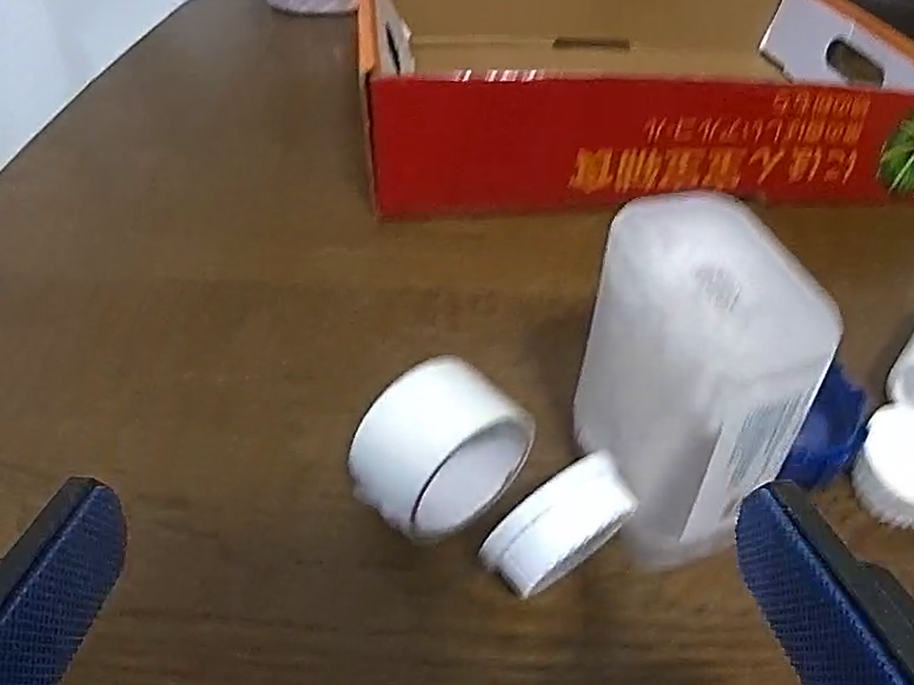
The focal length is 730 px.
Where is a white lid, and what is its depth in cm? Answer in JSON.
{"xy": [567, 520], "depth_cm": 15.7}
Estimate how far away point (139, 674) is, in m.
0.155
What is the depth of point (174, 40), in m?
0.527
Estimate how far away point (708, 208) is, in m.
0.177
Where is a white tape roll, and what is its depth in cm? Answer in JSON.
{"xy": [443, 440], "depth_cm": 17.0}
